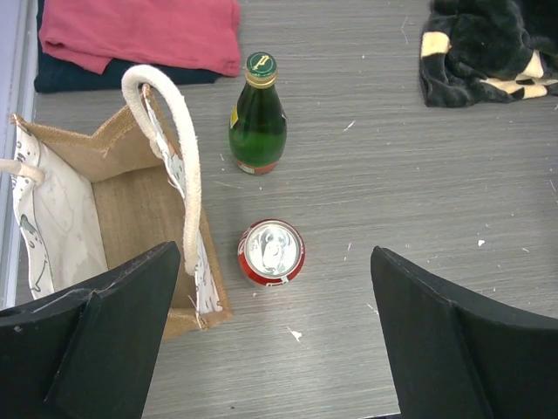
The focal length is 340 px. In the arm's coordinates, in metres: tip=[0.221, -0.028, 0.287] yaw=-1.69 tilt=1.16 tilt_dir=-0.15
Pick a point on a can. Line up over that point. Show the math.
Can: at (272, 252)
Where the gripper would land: (261, 281)
Error right in the image ≈ 0.009 m
Error up in the image ≈ 0.025 m
Image right, in the arm's axes = (cos(yaw), sin(yaw)) = (cos(-1.69), sin(-1.69)) = (-0.119, -0.993)
Image up, in the arm's axes = (-sin(yaw), cos(yaw)) = (0.993, -0.119)
Move = error right × image right + error up × image up = 0.009 × (-0.119, -0.993) + 0.025 × (0.993, -0.119) = (0.024, -0.012) m
Target = tip + move = (0.221, -0.028) + (0.024, -0.012) = (0.245, -0.040) m
Length of the move = √(0.024² + (-0.012)²) = 0.027 m
Lined up before the move (within 0.02 m)? 0.027 ≥ 0.02, so no
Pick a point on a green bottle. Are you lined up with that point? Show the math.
Green bottle: at (258, 120)
Where the gripper would land: (261, 281)
Error right in the image ≈ -0.007 m
Error up in the image ≈ 0.153 m
Image right, in the arm's axes = (cos(yaw), sin(yaw)) = (cos(-1.69), sin(-1.69)) = (-0.119, -0.993)
Image up, in the arm's axes = (-sin(yaw), cos(yaw)) = (0.993, -0.119)
Move = error right × image right + error up × image up = -0.007 × (-0.119, -0.993) + 0.153 × (0.993, -0.119) = (0.153, -0.011) m
Target = tip + move = (0.221, -0.028) + (0.153, -0.011) = (0.374, -0.039) m
Length of the move = √(0.153² + (-0.011)²) = 0.153 m
Lined up (within 0.02 m)? 0.153 ≥ 0.02, so no
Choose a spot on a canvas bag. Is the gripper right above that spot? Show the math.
Canvas bag: at (99, 196)
Where the gripper would land: (261, 281)
Error right in the image ≈ -0.202 m
Error up in the image ≈ 0.109 m
Image right, in the arm's axes = (cos(yaw), sin(yaw)) = (cos(-1.69), sin(-1.69)) = (-0.119, -0.993)
Image up, in the arm's axes = (-sin(yaw), cos(yaw)) = (0.993, -0.119)
Move = error right × image right + error up × image up = -0.202 × (-0.119, -0.993) + 0.109 × (0.993, -0.119) = (0.132, 0.188) m
Target = tip + move = (0.221, -0.028) + (0.132, 0.188) = (0.353, 0.160) m
Length of the move = √(0.132² + 0.188²) = 0.230 m
Lined up (within 0.02 m)? 0.230 ≥ 0.02, so no
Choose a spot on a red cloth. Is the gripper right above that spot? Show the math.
Red cloth: at (187, 34)
Where the gripper would land: (261, 281)
Error right in the image ≈ -0.106 m
Error up in the image ≈ 0.327 m
Image right, in the arm's axes = (cos(yaw), sin(yaw)) = (cos(-1.69), sin(-1.69)) = (-0.119, -0.993)
Image up, in the arm's axes = (-sin(yaw), cos(yaw)) = (0.993, -0.119)
Move = error right × image right + error up × image up = -0.106 × (-0.119, -0.993) + 0.327 × (0.993, -0.119) = (0.337, 0.066) m
Target = tip + move = (0.221, -0.028) + (0.337, 0.066) = (0.558, 0.038) m
Length of the move = √(0.337² + 0.066²) = 0.343 m
Lined up (within 0.02 m)? 0.343 ≥ 0.02, so no
